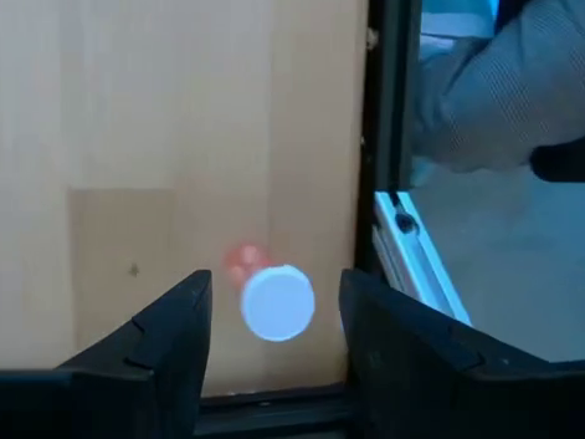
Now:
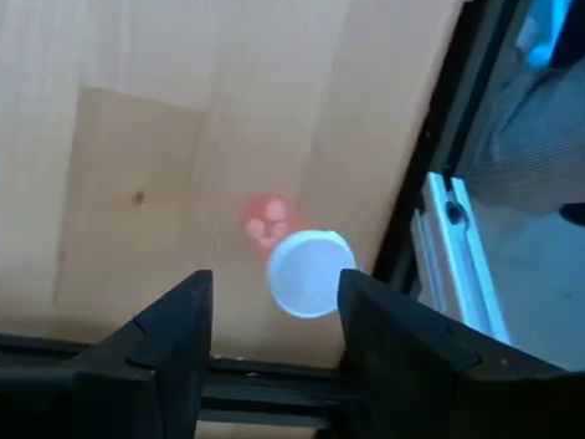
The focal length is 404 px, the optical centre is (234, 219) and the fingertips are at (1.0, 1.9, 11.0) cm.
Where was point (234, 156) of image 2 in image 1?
[203, 217]
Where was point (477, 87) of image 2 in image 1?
[396, 102]
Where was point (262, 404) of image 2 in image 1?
[280, 429]
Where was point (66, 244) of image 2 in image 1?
[80, 322]
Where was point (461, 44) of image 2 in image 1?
[372, 78]
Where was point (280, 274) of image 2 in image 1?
[251, 306]
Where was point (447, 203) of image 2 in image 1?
[397, 216]
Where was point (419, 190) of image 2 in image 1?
[372, 209]
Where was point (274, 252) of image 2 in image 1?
[245, 288]
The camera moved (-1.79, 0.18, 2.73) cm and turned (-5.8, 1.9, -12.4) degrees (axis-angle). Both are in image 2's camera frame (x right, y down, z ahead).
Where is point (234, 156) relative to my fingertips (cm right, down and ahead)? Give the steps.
Same point in image 1: (203, 217)
Lens distortion: small
Without the rotation = (203, 217) rotated by (5.8, -1.9, 12.4) degrees = (195, 168)
Disparity in x = 195 − 234 = -39 px
Pixels from centre = 195 − 234 = -39 px
Depth = (focal length × move right − pixels from centre × move ahead) ÷ disparity = (404 × (-1.79) − (-39) × 2.73) ÷ (-39) = (-723.16 − (-106.47)) ÷ (-39) = -616.69 ÷ (-39) = 15.8 cm
Right of the camera = (x − centre x) × depth ÷ focal length = (234 − 234) × 15.8 ÷ 404 = 0.0 cm
Down from the camera = (y − centre y) × depth ÷ focal length = (156 − 219) × 15.8 ÷ 404 = -2.5 cm
From the fingertips = (right, down, depth) − fingertips = (0.0, -2.5, 15.8) − (1.0, 1.9, 11.0) = (-1.0, -4.4, 4.8) cm
If I closed now, would that point be between the fingertips? no
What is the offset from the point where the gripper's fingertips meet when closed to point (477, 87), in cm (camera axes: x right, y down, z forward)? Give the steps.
Same point in image 1: (396, 102)
Lens distortion: small
Without the rotation = (396, 102) rotated by (5.8, -1.9, 12.4) degrees = (411, 96)
Disparity in x = 411 − 477 = -66 px
Pixels from centre = 411 − 234 = 177 px
Depth = (focal length × move right − pixels from centre × move ahead) ÷ disparity = (404 × (-1.79) − 177 × 2.73) ÷ (-66) = (-723.16 − 483.21) ÷ (-66) = -1206.37 ÷ (-66) = 18.3 cm
Right of the camera ≈ 11.2 cm
Down from the camera ≈ -6.1 cm
From the fingertips = (right, down, depth) − fingertips = (11.2, -6.1, 18.3) − (1.0, 1.9, 11.0) = (10.2, -8.0, 7.3) cm
If I closed now, would that point be between the fingertips? no
